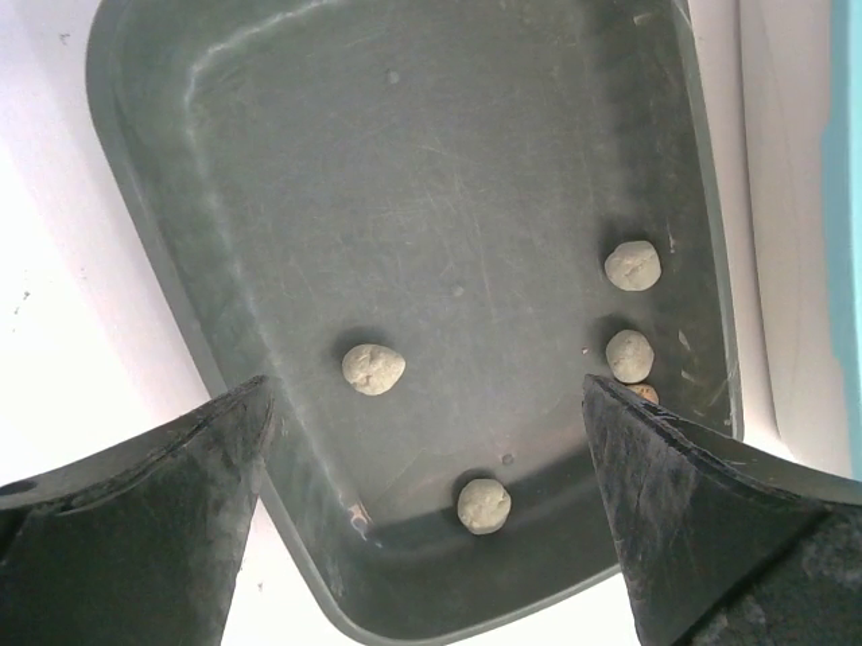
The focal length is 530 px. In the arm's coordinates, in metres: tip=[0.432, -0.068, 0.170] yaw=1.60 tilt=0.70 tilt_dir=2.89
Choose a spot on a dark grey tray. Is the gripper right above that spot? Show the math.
Dark grey tray: at (414, 175)
Where the gripper would land: (371, 303)
Gap right in the image ≈ 0.025 m
Gap up in the image ≈ 0.068 m
Image right, in the arm's axes = (cos(yaw), sin(yaw)) = (cos(1.60), sin(1.60)) = (-0.029, 1.000)
Image up, in the arm's axes = (-sin(yaw), cos(yaw)) = (-1.000, -0.029)
Move = gap right × image right + gap up × image up = 0.025 × (-0.029, 1.000) + 0.068 × (-1.000, -0.029) = (-0.069, 0.023) m
Target = tip + move = (0.432, -0.068) + (-0.069, 0.023) = (0.363, -0.045) m
Length of the move = √((-0.069)² + 0.023²) = 0.073 m
Lined up (within 0.02 m)? 0.073 ≥ 0.02, so no
